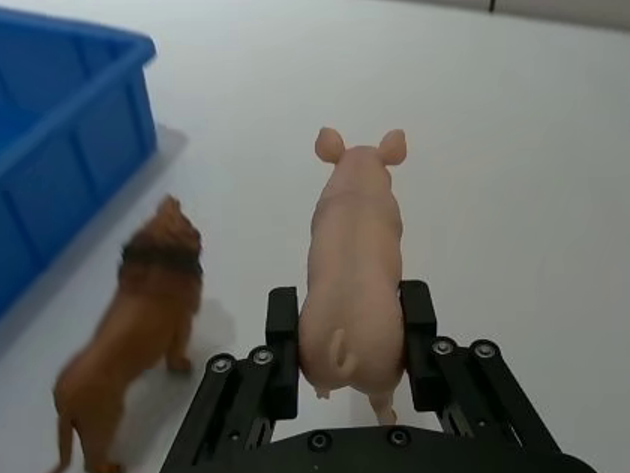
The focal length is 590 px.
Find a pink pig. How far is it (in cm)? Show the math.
Position in the image: (350, 326)
Opposite edges: (308, 275), (401, 276)
Apparent size = √((401 − 308)² + (276 − 275)²) = 93 px
Actual size ≈ 2.6 cm
Distance from the camera = focal length × actual size ÷ apparent size = 590 × 2.6 ÷ 93 = 16.5 cm
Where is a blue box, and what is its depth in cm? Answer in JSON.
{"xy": [2, 122], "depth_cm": 38.4}
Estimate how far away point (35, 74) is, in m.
0.370
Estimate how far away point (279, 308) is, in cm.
16.1
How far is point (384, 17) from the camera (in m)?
0.507
